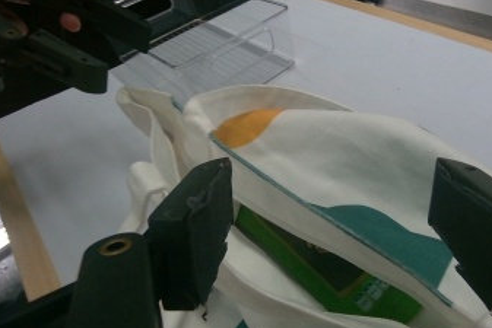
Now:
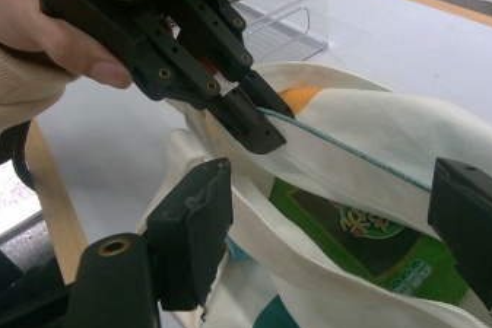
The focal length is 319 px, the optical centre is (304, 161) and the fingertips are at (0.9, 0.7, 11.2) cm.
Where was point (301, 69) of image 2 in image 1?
[266, 91]
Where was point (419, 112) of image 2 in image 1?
[373, 131]
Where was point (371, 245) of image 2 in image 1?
[335, 260]
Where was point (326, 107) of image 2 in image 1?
[286, 128]
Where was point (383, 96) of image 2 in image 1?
[339, 117]
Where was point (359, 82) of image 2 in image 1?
[321, 102]
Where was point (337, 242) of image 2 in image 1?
[302, 259]
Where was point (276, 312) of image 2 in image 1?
out of view
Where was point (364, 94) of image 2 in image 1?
[322, 114]
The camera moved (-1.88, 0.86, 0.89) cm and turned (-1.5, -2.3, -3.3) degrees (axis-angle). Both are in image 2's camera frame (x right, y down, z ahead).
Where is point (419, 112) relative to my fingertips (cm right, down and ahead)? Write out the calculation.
In image 1: (373, 131)
Lens distortion: small
With the camera's turn undone = (373, 131) rotated by (1.5, 2.3, 3.3) degrees = (389, 127)
Parallax in x = 389 − 419 = -30 px
Pixels from centre = 389 − 304 = 85 px
Depth = (focal length × move right − pixels from centre × move ahead) ÷ parallax = (319 × (-1.88) − 85 × 0.89) ÷ (-30) = (-599.72 − 75.65) ÷ (-30) = -675.37 ÷ (-30) = 22.5 cm
Right of the camera = (x − centre x) × depth ÷ focal length = (419 − 304) × 22.5 ÷ 319 = 8.1 cm
Down from the camera = (y − centre y) × depth ÷ focal length = (112 − 161) × 22.5 ÷ 319 = -3.5 cm
From the fingertips = (right, down, depth) − fingertips = (8.1, -3.5, 22.5) − (0.9, 0.7, 11.2) = (7.2, -4.2, 11.3) cm
Would closing now pinch that exact spot? no
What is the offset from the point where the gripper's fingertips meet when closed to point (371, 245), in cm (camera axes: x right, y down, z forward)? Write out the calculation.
In image 1: (335, 260)
Lens distortion: small
With the camera's turn undone = (335, 260) rotated by (1.5, 2.3, 3.3) degrees = (342, 253)
Parallax in x = 342 − 371 = -29 px
Pixels from centre = 342 − 304 = 38 px
Depth = (focal length × move right − pixels from centre × move ahead) ÷ parallax = (319 × (-1.88) − 38 × 0.89) ÷ (-29) = (-599.72 − 33.82) ÷ (-29) = -633.54 ÷ (-29) = 21.8 cm
Right of the camera = (x − centre x) × depth ÷ focal length = (371 − 304) × 21.8 ÷ 319 = 4.6 cm
Down from the camera = (y − centre y) × depth ÷ focal length = (245 − 161) × 21.8 ÷ 319 = 5.7 cm
From the fingertips = (right, down, depth) − fingertips = (4.6, 5.7, 21.8) − (0.9, 0.7, 11.2) = (3.7, 5.0, 10.6) cm
Would closing now pinch that exact spot? no
